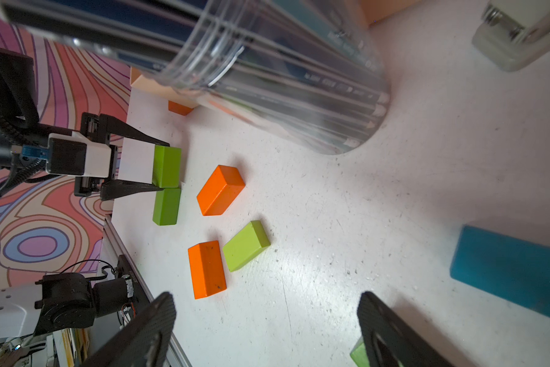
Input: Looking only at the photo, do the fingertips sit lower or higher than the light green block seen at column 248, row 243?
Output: lower
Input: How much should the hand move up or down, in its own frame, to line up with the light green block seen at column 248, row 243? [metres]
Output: down: 0.067 m
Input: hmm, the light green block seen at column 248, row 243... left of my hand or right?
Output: left
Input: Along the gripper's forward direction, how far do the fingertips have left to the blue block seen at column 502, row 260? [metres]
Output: 0.019 m
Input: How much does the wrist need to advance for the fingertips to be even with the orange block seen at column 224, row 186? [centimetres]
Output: 14.9 cm
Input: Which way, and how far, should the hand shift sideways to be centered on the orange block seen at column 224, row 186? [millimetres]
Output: left: 53 mm
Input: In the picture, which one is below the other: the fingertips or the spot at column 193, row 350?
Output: the spot at column 193, row 350
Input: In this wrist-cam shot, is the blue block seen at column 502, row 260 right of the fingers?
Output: yes
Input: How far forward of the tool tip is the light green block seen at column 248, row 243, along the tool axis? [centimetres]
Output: 11.3 cm
